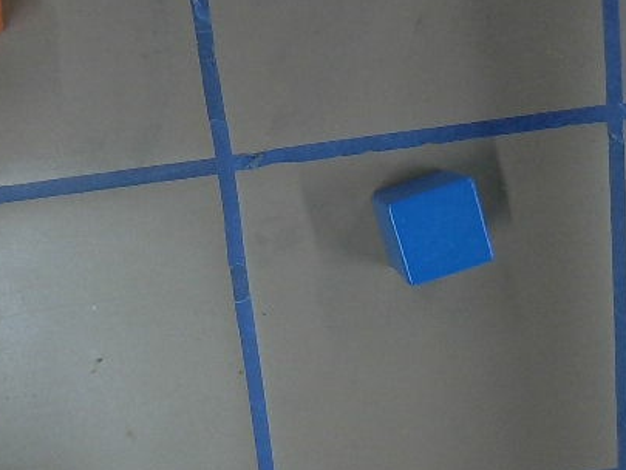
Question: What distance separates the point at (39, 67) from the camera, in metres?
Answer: I'd estimate 0.407 metres.

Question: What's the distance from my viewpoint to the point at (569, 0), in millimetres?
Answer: About 430 millimetres.

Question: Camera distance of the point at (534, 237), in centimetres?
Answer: Looks like 45.3 centimetres.

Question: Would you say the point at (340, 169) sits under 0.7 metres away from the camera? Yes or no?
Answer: yes

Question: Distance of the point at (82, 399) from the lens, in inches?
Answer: 17.4 inches from the camera.

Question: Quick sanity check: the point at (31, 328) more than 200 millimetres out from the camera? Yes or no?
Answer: yes

